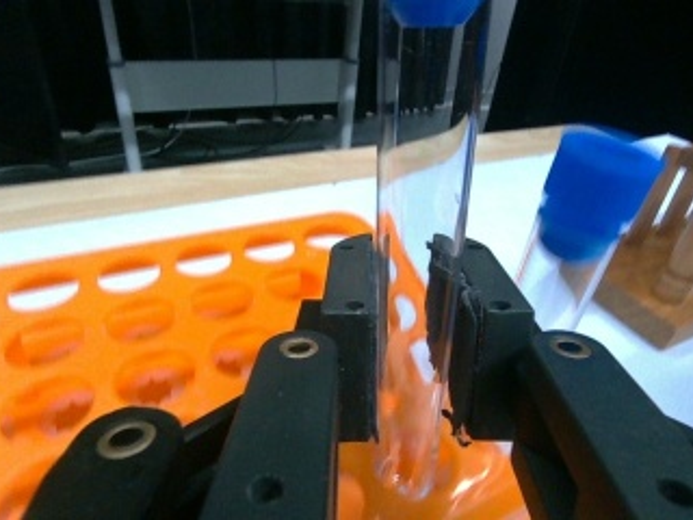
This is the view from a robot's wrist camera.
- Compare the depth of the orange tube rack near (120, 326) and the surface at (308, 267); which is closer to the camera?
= orange tube rack near (120, 326)
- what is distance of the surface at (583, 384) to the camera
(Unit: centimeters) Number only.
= 6.1
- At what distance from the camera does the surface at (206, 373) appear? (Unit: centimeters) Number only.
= 11.7
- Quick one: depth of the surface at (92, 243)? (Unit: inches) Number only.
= 9.4
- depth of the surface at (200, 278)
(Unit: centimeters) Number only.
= 14.7
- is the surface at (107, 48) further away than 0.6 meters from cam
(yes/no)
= yes
